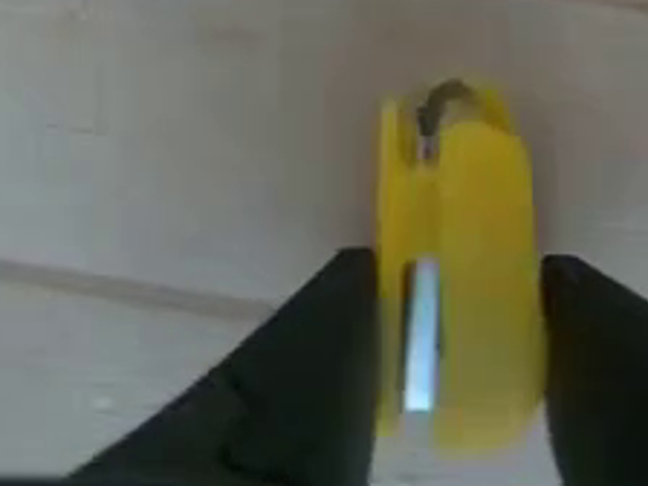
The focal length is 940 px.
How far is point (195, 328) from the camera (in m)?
0.118
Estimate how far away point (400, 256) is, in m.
0.099
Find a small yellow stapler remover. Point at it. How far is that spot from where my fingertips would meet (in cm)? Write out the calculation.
Where the fingertips would meet: pixel (465, 288), depth ≈ 10.9 cm
Small yellow stapler remover: pixel (455, 270), depth ≈ 9.7 cm
Ahead = object depth − fingertip depth = 9.7 − 10.9 = -1.2 cm
Right of the fingertips ≈ -0.2 cm
Down from the fingertips ≈ -0.4 cm
Straight-line distance = √(ahead² + right² + down²) = √((-1.2)² + (-0.2)² + (-0.4)²) = 1.3 cm
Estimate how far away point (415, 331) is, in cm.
9.8
